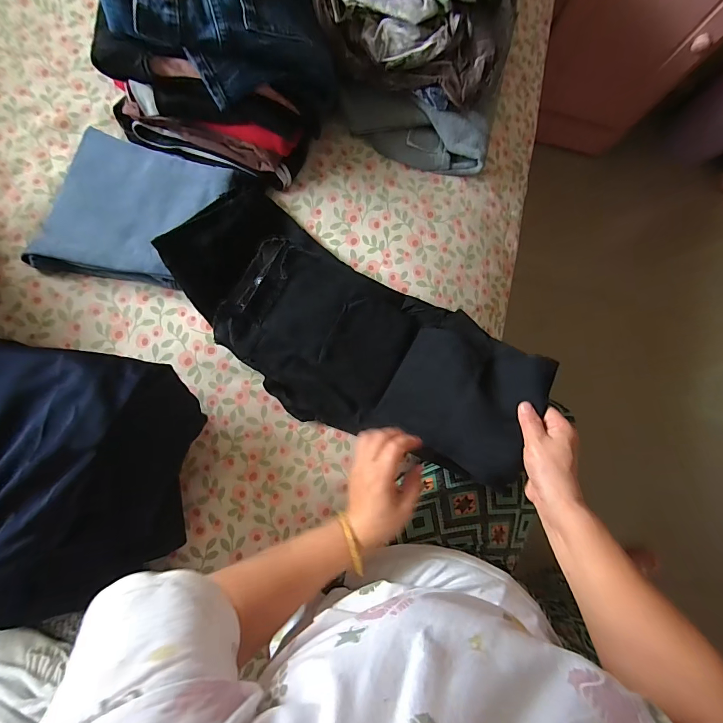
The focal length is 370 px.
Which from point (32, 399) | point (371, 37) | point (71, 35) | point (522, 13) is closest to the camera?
point (32, 399)

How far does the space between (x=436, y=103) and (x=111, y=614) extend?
2.227ft

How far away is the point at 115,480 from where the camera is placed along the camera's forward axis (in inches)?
14.87

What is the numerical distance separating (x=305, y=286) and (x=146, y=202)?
250 mm

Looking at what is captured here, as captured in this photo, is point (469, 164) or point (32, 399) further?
point (469, 164)

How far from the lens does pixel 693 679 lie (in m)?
0.277

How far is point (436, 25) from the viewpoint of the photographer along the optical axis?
498 millimetres

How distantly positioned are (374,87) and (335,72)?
58 millimetres

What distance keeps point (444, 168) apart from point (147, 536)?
2.107 feet

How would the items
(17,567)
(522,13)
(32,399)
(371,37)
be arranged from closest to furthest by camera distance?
(17,567), (32,399), (371,37), (522,13)

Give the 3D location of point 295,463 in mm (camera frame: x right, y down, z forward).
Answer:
(-92, 143, 514)

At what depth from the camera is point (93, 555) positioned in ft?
1.196

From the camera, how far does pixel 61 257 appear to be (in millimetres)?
481

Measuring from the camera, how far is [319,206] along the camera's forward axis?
559mm

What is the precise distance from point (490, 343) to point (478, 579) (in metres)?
0.290

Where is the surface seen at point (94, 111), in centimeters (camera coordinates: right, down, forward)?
(-39.7, -37.2, 54.4)

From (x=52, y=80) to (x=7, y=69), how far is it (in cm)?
5.9

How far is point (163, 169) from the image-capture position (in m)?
0.509

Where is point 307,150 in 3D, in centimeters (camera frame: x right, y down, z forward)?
(-8.2, -32.2, 55.8)

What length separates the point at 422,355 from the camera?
508 mm

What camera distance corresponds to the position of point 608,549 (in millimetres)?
339

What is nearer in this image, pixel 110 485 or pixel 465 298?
pixel 110 485

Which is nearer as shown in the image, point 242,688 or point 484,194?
point 242,688
